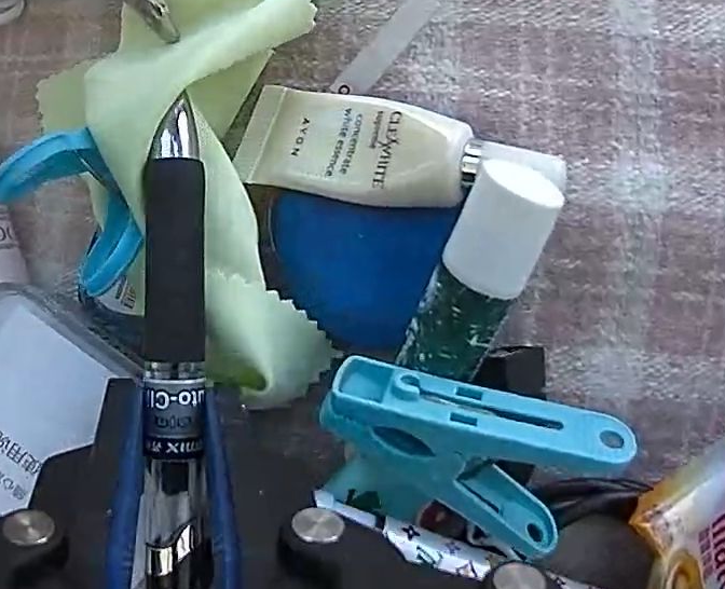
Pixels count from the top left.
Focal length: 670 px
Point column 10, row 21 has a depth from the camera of 0.166 m.
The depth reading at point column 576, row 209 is 0.142 m.
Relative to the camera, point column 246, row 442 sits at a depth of 0.104 m.
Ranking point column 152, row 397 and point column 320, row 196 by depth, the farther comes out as point column 320, row 196.
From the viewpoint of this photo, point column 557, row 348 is 0.143 m away.
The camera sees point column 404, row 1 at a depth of 0.147 m.
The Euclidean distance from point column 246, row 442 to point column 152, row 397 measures 0.022 m.
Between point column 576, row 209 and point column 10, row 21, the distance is 0.165 m.
